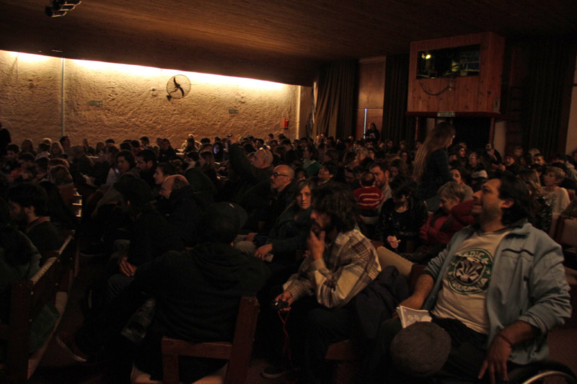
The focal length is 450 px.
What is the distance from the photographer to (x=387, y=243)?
370cm

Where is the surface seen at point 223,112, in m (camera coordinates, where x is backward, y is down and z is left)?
(-16.03, -2.82, 2.32)

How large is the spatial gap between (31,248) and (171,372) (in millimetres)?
1204

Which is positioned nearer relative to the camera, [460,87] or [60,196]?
[60,196]

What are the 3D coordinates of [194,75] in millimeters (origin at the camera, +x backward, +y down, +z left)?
(-15242, -3951, 3183)

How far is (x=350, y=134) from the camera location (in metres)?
15.5

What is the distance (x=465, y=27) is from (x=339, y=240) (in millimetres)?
8733

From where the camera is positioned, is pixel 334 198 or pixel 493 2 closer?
pixel 334 198

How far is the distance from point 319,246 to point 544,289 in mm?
1091

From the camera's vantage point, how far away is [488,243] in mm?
2209

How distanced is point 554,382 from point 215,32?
10.4 m

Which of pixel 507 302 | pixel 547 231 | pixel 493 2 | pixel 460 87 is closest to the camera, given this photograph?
pixel 507 302

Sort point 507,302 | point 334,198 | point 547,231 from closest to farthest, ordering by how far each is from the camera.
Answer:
point 507,302 < point 334,198 < point 547,231

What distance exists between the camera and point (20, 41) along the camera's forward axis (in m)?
11.6

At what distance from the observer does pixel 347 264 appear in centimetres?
247

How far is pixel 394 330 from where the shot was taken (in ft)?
6.97

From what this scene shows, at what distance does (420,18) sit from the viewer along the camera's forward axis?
9047 mm

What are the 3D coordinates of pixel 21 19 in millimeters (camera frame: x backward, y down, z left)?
(-10461, -4017, 6185)

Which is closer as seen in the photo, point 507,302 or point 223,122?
point 507,302

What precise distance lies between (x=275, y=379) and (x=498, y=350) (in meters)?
1.46

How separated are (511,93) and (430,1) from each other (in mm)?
4597

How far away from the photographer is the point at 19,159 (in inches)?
245

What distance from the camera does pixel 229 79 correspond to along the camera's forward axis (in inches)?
628
